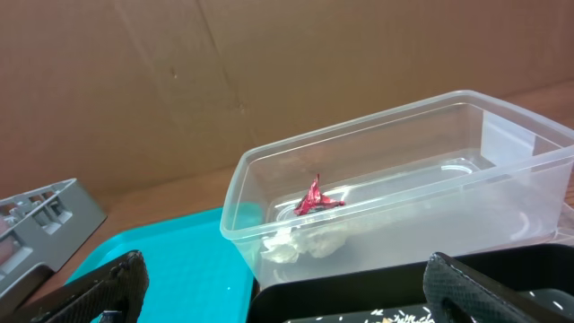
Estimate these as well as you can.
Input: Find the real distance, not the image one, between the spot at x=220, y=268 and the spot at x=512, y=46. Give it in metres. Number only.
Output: 0.628
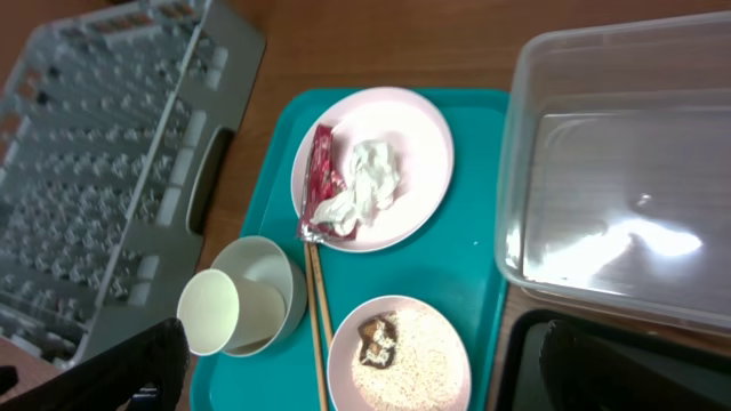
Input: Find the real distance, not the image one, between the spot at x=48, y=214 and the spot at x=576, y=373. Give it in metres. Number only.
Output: 0.817
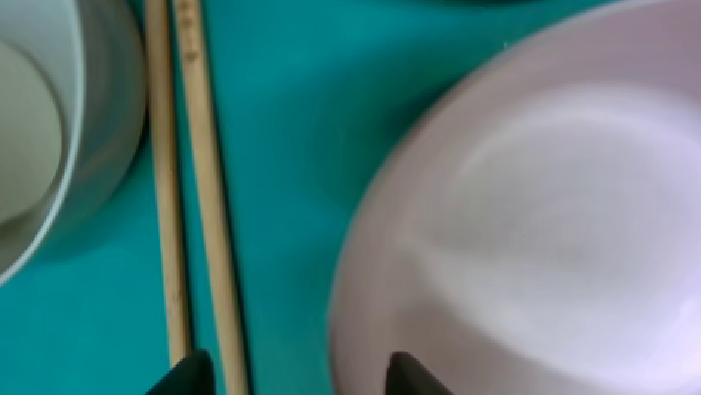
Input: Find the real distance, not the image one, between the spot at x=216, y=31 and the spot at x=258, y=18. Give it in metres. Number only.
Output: 0.013
